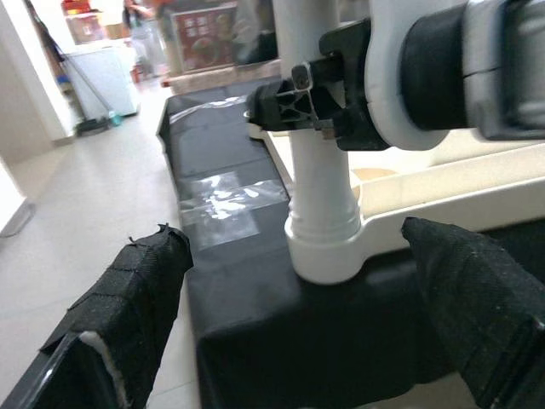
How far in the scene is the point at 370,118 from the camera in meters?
0.147

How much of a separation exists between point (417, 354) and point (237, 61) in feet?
3.877

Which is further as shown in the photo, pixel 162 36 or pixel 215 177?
pixel 162 36

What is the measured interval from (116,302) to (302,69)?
0.136m

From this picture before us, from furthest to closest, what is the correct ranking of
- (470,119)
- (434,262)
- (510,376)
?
1. (470,119)
2. (434,262)
3. (510,376)

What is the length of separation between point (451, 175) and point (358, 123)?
0.186m

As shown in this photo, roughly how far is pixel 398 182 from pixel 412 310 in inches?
4.09

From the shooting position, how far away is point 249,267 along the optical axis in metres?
0.291

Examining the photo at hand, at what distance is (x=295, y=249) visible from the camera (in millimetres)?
262

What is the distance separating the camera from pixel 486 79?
0.361ft

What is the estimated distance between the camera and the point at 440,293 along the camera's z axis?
0.277 feet

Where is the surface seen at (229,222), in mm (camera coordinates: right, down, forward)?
(-47, 17, 357)

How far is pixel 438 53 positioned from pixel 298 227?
154 millimetres

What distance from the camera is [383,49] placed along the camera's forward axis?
0.132 m

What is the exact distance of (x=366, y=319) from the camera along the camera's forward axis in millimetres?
261

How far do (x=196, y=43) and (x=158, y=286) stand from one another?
1.302 metres

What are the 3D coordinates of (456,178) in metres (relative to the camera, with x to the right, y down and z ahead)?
(0.156, -0.024, 0.298)

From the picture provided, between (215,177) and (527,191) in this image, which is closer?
(527,191)

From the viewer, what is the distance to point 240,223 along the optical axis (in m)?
0.353

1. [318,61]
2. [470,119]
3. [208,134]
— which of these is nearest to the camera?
[470,119]

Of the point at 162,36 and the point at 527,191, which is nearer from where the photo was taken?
the point at 527,191

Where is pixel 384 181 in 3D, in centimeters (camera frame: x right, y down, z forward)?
(9.2, -2.1, 29.3)

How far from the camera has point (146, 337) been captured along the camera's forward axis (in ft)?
0.243
